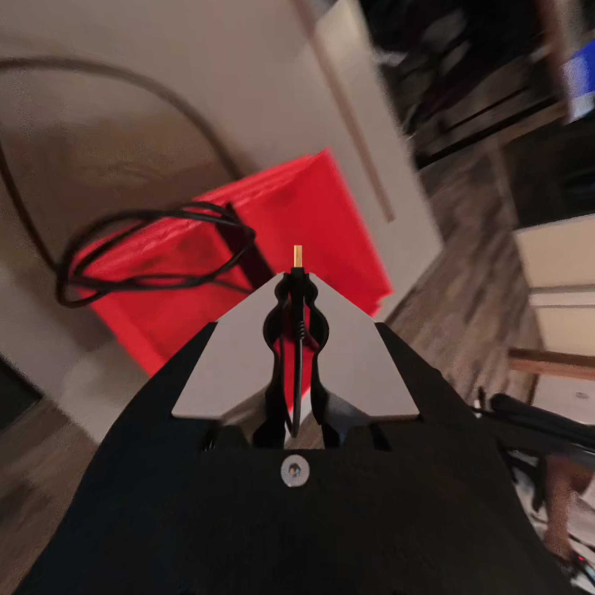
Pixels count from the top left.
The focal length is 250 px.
[request] For this image, determine the depth of the point at <231, 298>. Use cm.
[reply] Looks like 32 centimetres.
[request] depth from camera for the point at <66, 9>
Use cm.
[reply] Looks like 25 centimetres.
[request] Which of the two, the point at <98, 334> or the point at <471, 125>, is further from the camera?
[reply] Farther: the point at <471, 125>
[request] Is it the case that the point at <165, 11> lies farther from the camera than the point at <181, 406>? True or false?
[reply] True.
